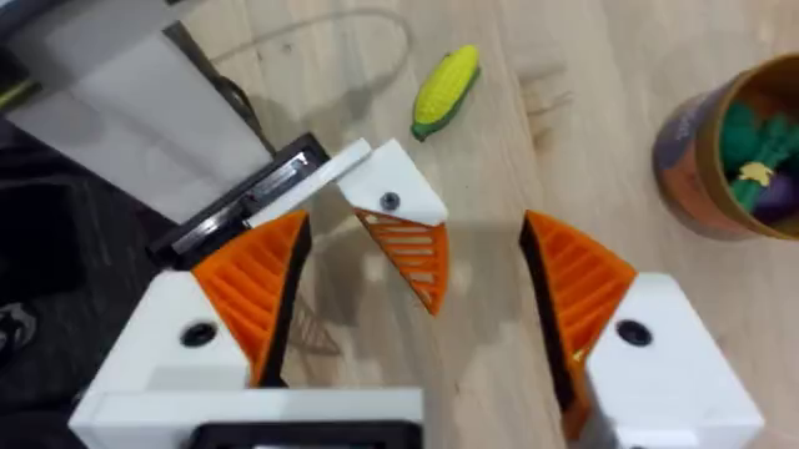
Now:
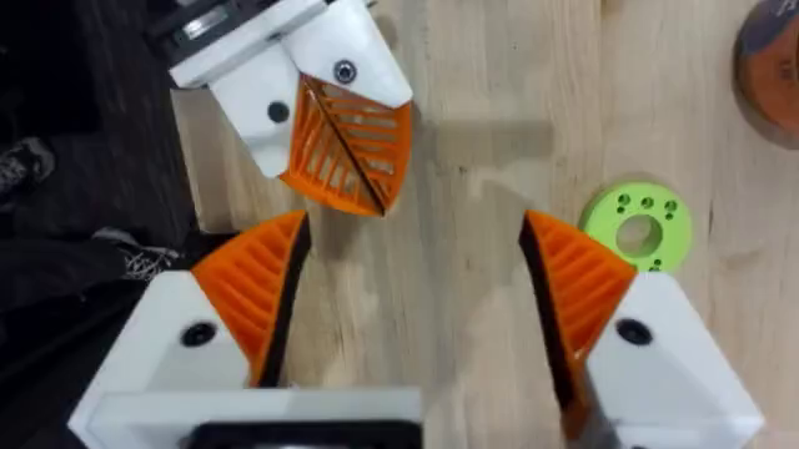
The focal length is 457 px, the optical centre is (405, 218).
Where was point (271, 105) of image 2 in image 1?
hidden
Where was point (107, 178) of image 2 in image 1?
[90, 334]
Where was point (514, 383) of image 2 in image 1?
out of view
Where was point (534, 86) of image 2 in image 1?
[490, 217]
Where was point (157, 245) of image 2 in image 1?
hidden
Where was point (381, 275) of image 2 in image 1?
hidden
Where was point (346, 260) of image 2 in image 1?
hidden
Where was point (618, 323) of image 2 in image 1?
on the gripper
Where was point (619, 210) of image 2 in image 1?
hidden
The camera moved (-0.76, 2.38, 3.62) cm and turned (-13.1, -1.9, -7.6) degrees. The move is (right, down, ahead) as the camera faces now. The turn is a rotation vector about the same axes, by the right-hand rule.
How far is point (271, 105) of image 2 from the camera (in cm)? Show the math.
Match in image 1: hidden, so can't triangulate
Depth ≈ 21.2 cm
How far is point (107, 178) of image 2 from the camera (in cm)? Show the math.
Match in image 1: (90, 334)
Lens distortion: small
With the camera's turn undone = (90, 334) rotated by (13.1, 1.9, 7.6) degrees = (113, 187)
Shift in y = 187 - 178 = 9 px, too small to triangulate
Depth ≈ 128.4 cm
